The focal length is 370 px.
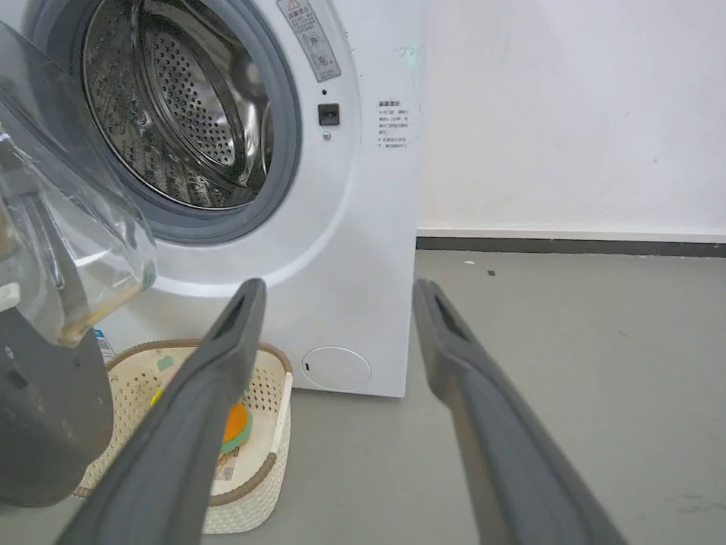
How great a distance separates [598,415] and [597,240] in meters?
0.518

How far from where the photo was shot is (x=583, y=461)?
573mm

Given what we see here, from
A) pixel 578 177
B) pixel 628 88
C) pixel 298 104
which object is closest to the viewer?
pixel 298 104

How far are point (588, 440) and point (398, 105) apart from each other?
58.9 centimetres

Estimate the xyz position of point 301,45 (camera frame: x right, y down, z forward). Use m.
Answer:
(-0.062, -0.227, 0.362)

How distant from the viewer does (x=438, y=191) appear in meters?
0.967

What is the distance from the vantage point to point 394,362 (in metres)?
0.590

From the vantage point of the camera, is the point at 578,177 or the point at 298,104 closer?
the point at 298,104

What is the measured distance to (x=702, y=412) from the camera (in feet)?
2.108

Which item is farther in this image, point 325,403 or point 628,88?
point 628,88

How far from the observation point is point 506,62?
2.594 feet

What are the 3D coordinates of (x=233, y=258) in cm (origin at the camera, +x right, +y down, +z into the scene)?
(-18.8, -2.0, 52.1)

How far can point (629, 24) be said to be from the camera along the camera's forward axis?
2.423ft

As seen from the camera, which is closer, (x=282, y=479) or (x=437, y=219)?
(x=282, y=479)

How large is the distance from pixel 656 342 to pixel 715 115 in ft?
1.685

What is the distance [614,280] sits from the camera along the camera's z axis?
3.083 feet

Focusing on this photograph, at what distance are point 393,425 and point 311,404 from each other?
149 mm

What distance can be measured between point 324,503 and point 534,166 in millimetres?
836

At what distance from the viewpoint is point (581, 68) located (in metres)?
0.788

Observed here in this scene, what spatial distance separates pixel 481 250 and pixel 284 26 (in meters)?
0.827

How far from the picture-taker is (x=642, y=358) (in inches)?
29.17

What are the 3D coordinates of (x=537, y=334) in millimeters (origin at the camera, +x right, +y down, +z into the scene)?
(362, 129, 803)

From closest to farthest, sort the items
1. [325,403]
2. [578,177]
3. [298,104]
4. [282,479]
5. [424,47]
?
1. [424,47]
2. [298,104]
3. [282,479]
4. [325,403]
5. [578,177]
